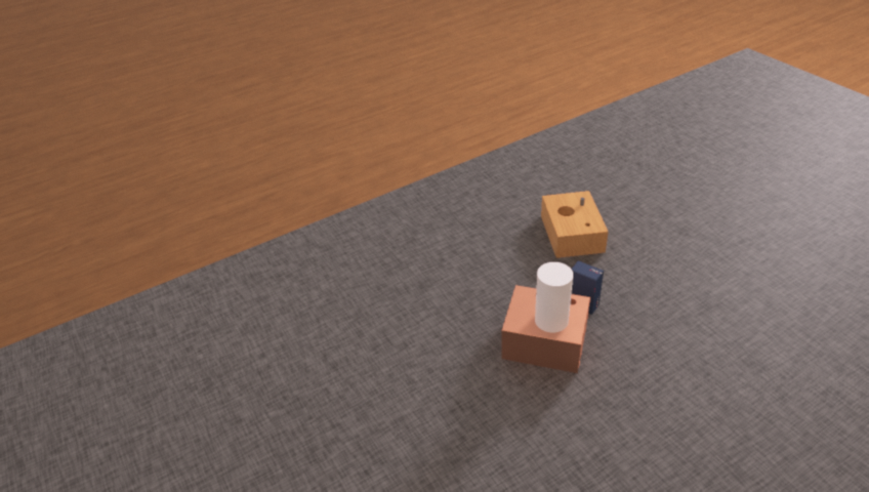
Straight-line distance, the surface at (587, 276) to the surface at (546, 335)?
About 3.6 inches.
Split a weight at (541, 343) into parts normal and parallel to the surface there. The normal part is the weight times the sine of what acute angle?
About 0°.
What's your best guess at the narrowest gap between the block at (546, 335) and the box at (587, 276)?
About 0.7 inches.
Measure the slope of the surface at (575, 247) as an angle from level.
About 90°.
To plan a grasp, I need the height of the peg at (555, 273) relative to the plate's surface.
About 2.5 inches.
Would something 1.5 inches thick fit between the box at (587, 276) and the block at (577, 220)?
Yes.
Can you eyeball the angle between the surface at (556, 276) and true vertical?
About 90°.
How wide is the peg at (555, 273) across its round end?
About 1.3 inches.
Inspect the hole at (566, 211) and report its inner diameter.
About 0.8 inches.
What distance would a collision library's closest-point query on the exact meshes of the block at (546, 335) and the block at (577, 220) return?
About 4.1 inches.
